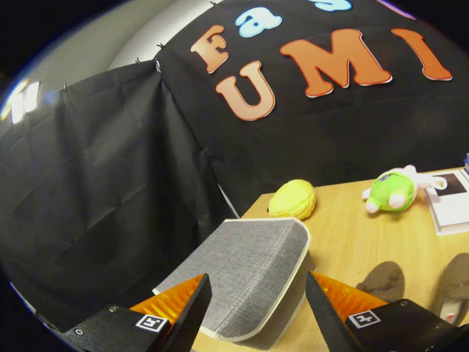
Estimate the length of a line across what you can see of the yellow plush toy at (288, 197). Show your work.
Real size: about 13.9 cm
Opposite edges: (272, 196), (316, 201)
Size in pixels = sqrt((316 - 272)^2 + (201 - 196)^2) = 44 px
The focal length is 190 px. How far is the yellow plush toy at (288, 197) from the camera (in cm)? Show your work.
Depth = focal length * real size / size in pixels = 190 * 13.9 / 44 = 60.0 cm
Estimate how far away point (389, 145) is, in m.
0.55
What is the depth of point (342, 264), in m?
0.36
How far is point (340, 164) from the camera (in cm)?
70.5
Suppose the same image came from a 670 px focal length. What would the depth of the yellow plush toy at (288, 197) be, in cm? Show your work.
Depth = focal length * real size / size in pixels = 670 * 13.9 / 44 = 211.7 cm
